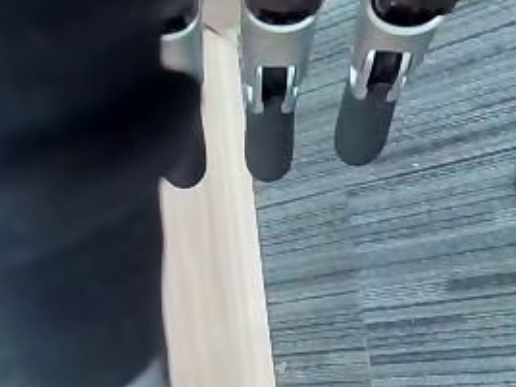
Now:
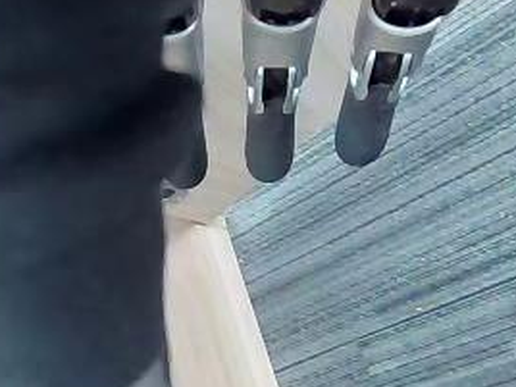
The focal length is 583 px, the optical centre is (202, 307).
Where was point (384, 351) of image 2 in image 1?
[370, 203]
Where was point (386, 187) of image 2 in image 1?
hidden
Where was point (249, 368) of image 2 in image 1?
[232, 198]
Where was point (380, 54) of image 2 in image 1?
on the gripper
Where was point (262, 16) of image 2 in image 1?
on the gripper
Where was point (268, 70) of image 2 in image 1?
on the gripper
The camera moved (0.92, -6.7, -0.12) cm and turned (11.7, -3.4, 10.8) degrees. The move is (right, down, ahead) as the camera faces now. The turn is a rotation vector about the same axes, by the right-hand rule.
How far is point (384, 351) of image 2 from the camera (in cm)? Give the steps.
Same point in image 1: (370, 203)
Lens distortion: small
With the camera's turn undone = (370, 203) rotated by (-11.7, 3.4, -10.8) degrees = (393, 289)
Parallax in y = 289 - 351 = -62 px
Pixels from centre = 289 - 307 = -18 px
Depth = (focal length × move down - pixels from centre × move ahead) / parallax = (583 × (-6.7) - (-18) × (-0.12)) / (-62) = (-3906.1 - 2.16) / (-62) = -3908.26 / (-62) = 63.0 cm
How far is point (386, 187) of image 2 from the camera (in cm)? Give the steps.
Same point in image 1: hidden, so can't triangulate
Depth ≈ 63.9 cm
